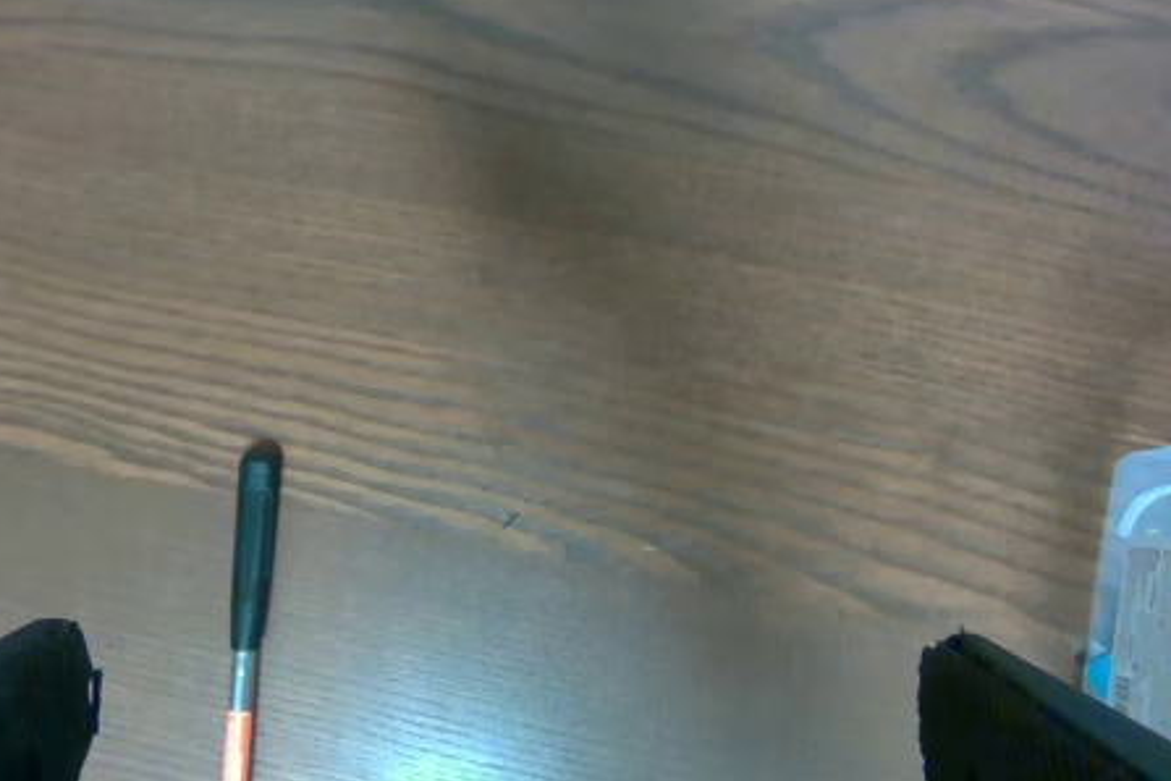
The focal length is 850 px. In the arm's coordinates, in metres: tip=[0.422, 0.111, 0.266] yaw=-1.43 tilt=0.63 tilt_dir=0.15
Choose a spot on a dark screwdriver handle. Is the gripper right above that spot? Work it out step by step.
Dark screwdriver handle: pixel (260, 462)
Going straight down, the gripper lands at: (511, 564)
Error right in the image ~ -0.108 m
Error up in the image ~ 0.043 m
Image right, in the arm's axes = (cos(yaw), sin(yaw)) = (cos(-1.43), sin(-1.43)) = (0.140, -0.990)
Image up, in the arm's axes = (-sin(yaw), cos(yaw)) = (0.990, 0.140)
Move = error right * image right + error up * image up = -0.108 * (0.140, -0.990) + 0.043 * (0.990, 0.140) = (0.027, 0.113) m
New position = tip + move = (0.422, 0.111) + (0.027, 0.113) = (0.449, 0.224) m
Length of the move = sqrt(0.027**2 + 0.113**2) = 0.116 m
Lined up (within 0.02 m)? 0.116 >= 0.02, so no
